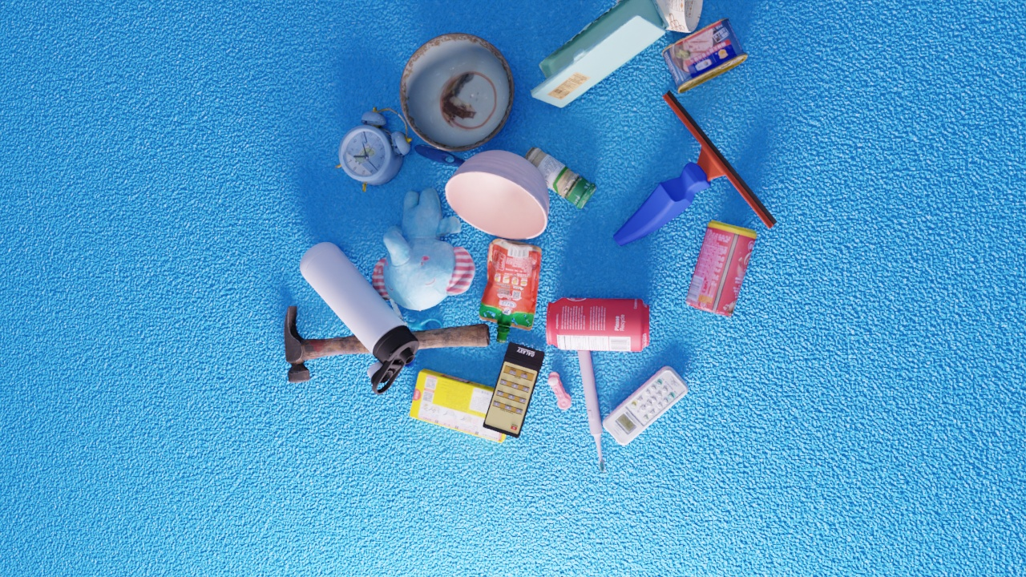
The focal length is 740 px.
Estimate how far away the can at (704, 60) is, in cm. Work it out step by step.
Opposite edges: (670, 72), (737, 38)
True size across the view ≈ 10.2 cm
Size in the image = √((737 - 670)² + (72 - 38)²) = 75 px
Distance = focal length · true size / size in the image = 740 · 10.2 / 75 = 100.6 cm
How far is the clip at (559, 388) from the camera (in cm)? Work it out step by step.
Opposite edges: (551, 371), (568, 409)
True size across the view ≈ 6.1 cm
Size in the image = √((568 - 551)² + (409 - 371)²) = 42 px
Distance = focal length · true size / size in the image = 740 · 6.1 / 42 = 107.5 cm
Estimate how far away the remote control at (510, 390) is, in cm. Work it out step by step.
Opposite edges: (527, 347), (500, 432)
True size across the view ≈ 13.3 cm
Size in the image = √((527 - 500)² + (432 - 347)²) = 89 px
Distance = focal length · true size / size in the image = 740 · 13.3 / 89 = 110.6 cm
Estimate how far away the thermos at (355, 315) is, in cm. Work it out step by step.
Opposite edges: (315, 244), (396, 376)
True size across the view ≈ 22.9 cm
Size in the image = √((396 - 315)² + (376 - 244)²) = 155 px
Distance = focal length · true size / size in the image = 740 · 22.9 / 155 = 109.3 cm
